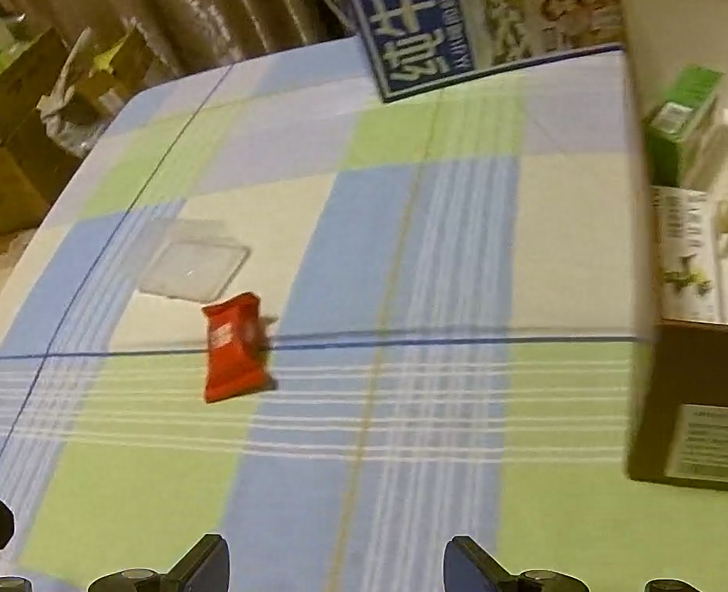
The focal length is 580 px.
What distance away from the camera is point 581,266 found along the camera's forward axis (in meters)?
0.35

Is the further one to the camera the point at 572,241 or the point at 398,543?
the point at 572,241

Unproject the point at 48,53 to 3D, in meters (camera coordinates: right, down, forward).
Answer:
(-0.749, -0.634, 1.213)

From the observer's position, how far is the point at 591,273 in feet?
1.12

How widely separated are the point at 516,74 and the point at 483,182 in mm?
172

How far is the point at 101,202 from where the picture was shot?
575 millimetres

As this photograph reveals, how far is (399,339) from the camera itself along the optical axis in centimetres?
34.7

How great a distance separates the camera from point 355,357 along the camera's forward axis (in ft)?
1.14

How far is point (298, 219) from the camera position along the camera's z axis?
45.1 cm

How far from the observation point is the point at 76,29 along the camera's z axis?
1.59m

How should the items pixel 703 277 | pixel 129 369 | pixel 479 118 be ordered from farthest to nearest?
pixel 479 118, pixel 129 369, pixel 703 277

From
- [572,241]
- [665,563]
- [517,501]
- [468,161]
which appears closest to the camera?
[665,563]

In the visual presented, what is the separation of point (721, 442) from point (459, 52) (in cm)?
41.6

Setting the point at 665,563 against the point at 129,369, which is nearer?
the point at 665,563

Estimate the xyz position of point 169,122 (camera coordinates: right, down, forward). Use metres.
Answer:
(-0.224, -0.213, 0.653)

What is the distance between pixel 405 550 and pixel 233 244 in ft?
0.92

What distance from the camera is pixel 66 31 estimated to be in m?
1.59

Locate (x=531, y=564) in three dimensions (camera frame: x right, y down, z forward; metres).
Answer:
(0.077, 0.117, 0.236)

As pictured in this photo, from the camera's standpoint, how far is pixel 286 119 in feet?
1.86

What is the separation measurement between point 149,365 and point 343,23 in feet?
4.63

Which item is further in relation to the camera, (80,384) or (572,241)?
(80,384)

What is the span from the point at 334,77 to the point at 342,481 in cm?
45.8
